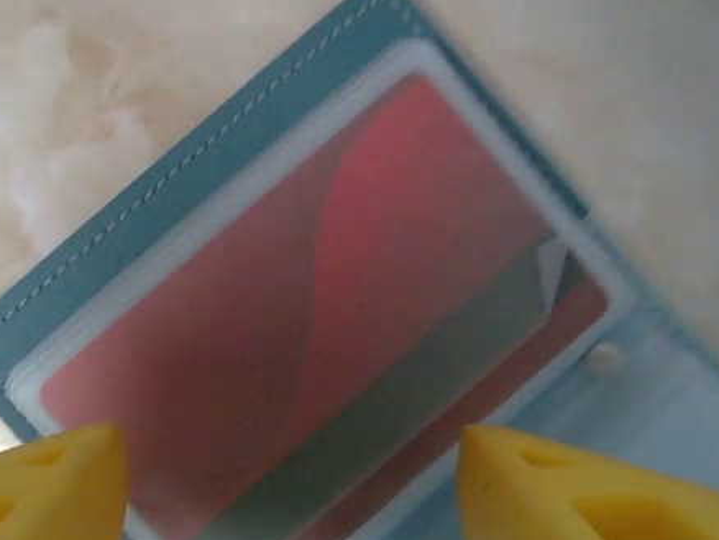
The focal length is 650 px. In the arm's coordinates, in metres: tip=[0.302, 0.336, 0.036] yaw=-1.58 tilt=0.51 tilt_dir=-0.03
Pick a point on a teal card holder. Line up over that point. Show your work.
Teal card holder: at (174, 199)
Where the gripper would land: (292, 428)
Gap right in the image ≈ -0.020 m
Gap up in the image ≈ 0.040 m
Image right, in the arm's axes = (cos(yaw), sin(yaw)) = (cos(-1.58), sin(-1.58)) = (-0.009, -1.000)
Image up, in the arm's axes = (-sin(yaw), cos(yaw)) = (1.000, -0.009)
Move = gap right * image right + gap up * image up = -0.020 * (-0.009, -1.000) + 0.040 * (1.000, -0.009) = (0.040, 0.020) m
Target = tip + move = (0.302, 0.336) + (0.040, 0.020) = (0.342, 0.356) m
Distance to move = sqrt(0.040^2 + 0.020^2) = 0.045 m
Lined up before the move (within 0.02 m)? 0.045 >= 0.02, so no
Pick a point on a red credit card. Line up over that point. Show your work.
Red credit card: at (340, 306)
Where the gripper would land: (292, 428)
Gap right in the image ≈ 0.009 m
Gap up in the image ≈ 0.021 m
Image right, in the arm's axes = (cos(yaw), sin(yaw)) = (cos(-1.58), sin(-1.58)) = (-0.009, -1.000)
Image up, in the arm's axes = (-sin(yaw), cos(yaw)) = (1.000, -0.009)
Move = gap right * image right + gap up * image up = 0.009 * (-0.009, -1.000) + 0.021 * (1.000, -0.009) = (0.021, -0.009) m
Target = tip + move = (0.302, 0.336) + (0.021, -0.009) = (0.323, 0.327) m
Distance to move = sqrt(0.021^2 + (-0.009)^2) = 0.023 m
Lined up before the move (within 0.02 m)? 0.023 >= 0.02, so no
